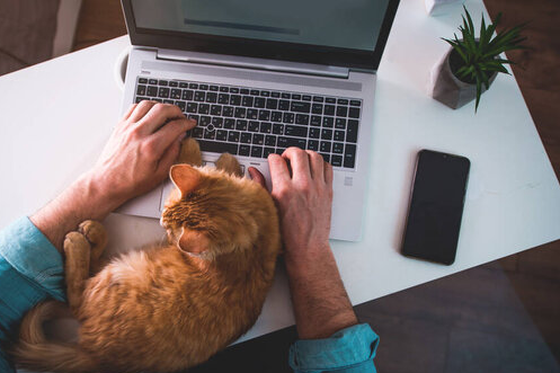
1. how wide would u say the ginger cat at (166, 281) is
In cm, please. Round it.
Approximately 23 centimetres
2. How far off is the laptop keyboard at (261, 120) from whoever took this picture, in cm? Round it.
Approximately 64 centimetres
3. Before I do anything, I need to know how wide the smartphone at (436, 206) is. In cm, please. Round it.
Approximately 7 centimetres
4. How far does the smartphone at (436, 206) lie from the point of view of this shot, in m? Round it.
Approximately 0.62 metres
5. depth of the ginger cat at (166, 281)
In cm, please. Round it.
Approximately 61 centimetres
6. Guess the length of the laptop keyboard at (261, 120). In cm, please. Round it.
Approximately 31 centimetres
